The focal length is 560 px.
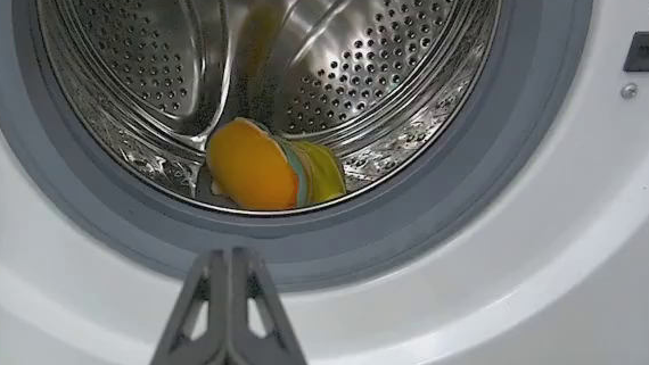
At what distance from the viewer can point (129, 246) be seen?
362mm

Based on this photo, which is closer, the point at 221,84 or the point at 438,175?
the point at 438,175

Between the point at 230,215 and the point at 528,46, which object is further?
the point at 230,215

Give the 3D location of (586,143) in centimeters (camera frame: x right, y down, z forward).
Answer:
(15.3, -2.2, 35.8)

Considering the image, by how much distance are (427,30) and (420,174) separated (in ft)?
1.146

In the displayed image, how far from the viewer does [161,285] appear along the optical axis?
15.13 inches

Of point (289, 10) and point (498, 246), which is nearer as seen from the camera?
point (498, 246)

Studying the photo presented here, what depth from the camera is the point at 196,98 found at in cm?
71.0

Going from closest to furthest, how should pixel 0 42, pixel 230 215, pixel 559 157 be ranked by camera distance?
pixel 0 42, pixel 559 157, pixel 230 215

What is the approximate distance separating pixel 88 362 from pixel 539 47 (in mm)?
362

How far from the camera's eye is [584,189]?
372 millimetres

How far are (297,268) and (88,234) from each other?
0.478ft

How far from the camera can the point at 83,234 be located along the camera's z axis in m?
0.359

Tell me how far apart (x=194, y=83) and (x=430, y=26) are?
0.295 meters

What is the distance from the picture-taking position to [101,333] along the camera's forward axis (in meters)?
0.393

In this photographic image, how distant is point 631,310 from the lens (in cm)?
40.0

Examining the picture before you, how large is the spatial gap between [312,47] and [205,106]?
15.4cm

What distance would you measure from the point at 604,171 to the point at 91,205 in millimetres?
322

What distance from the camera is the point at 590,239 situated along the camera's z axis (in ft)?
1.251

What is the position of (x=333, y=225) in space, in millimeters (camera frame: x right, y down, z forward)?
(4, 34, 424)

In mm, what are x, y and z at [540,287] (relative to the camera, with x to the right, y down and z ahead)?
(143, 72, 396)

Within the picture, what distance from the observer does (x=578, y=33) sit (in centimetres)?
32.3

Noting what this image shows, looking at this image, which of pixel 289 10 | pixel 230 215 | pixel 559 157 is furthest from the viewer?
pixel 289 10
